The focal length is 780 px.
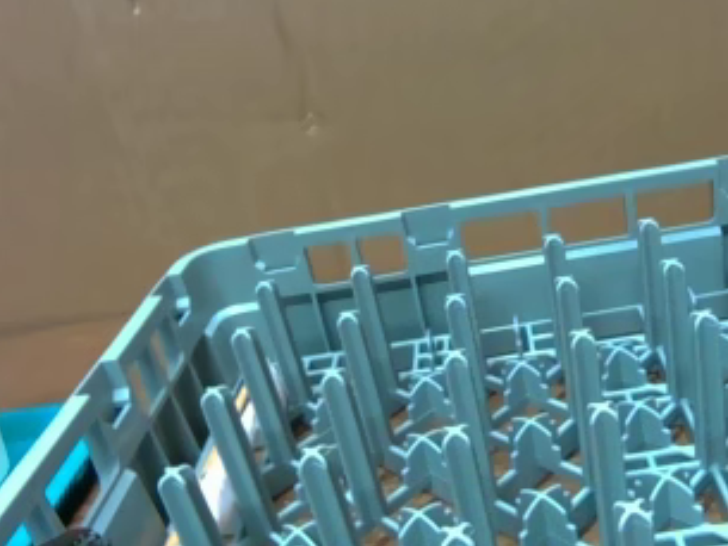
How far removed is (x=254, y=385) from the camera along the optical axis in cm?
40.7

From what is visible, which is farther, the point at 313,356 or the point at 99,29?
the point at 99,29

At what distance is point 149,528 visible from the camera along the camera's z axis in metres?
0.351

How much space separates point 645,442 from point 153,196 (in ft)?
1.426

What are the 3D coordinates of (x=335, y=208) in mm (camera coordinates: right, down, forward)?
(-20, -51, 630)

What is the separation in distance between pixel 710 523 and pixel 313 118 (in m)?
0.407

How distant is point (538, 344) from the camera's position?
1.523 feet

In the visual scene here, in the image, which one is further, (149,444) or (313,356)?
(313,356)

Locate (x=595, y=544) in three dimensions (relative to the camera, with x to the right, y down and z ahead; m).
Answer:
(0.102, 0.119, 0.326)

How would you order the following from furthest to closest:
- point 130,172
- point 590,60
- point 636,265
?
1. point 130,172
2. point 590,60
3. point 636,265

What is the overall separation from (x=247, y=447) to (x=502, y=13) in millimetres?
359

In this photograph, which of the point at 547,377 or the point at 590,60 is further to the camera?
the point at 590,60

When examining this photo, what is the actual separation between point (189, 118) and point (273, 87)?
70mm

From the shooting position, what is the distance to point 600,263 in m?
0.447

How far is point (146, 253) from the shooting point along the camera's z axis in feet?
2.195

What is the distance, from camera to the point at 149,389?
39.9 cm

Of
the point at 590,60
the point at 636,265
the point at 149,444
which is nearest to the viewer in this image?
the point at 149,444

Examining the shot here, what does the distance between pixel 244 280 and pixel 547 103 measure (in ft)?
0.867

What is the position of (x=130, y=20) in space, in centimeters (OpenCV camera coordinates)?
(-16.5, -18.2, 59.0)

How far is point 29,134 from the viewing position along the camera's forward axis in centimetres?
63.9

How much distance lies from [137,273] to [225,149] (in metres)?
0.138

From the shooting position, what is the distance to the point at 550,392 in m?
0.427

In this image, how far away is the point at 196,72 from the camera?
600 mm
